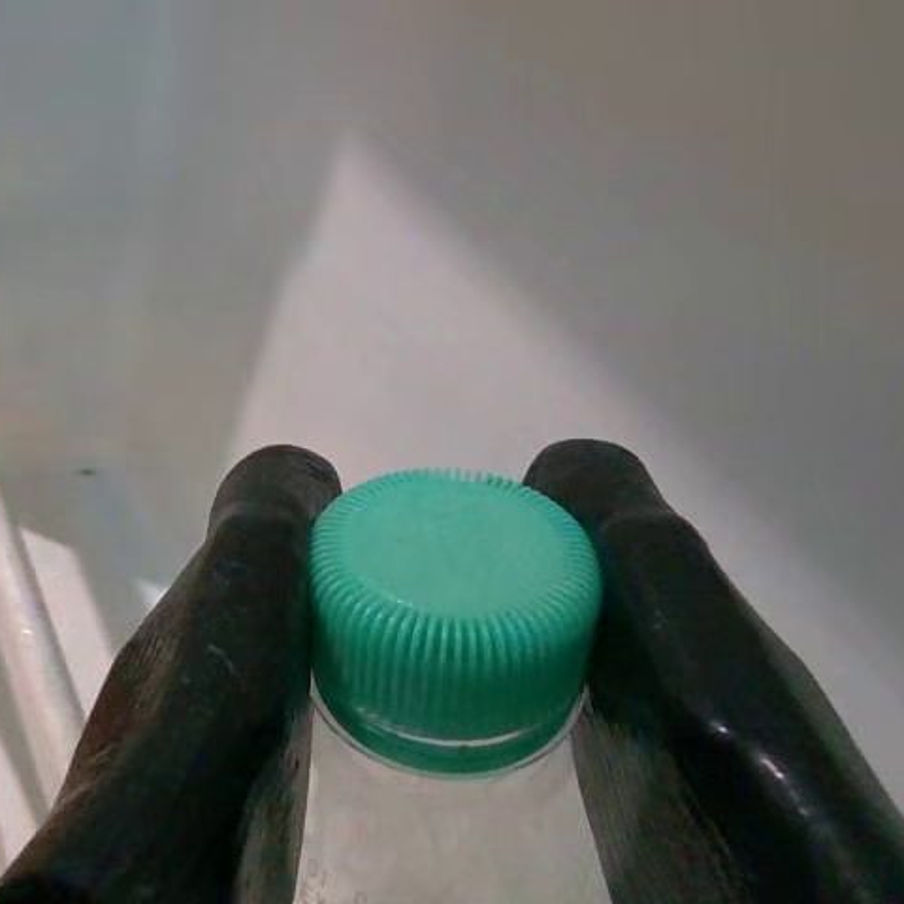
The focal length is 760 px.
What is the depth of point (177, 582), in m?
0.069
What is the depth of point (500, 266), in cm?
15.3
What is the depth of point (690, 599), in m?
0.066
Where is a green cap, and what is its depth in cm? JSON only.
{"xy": [456, 582], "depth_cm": 7.0}
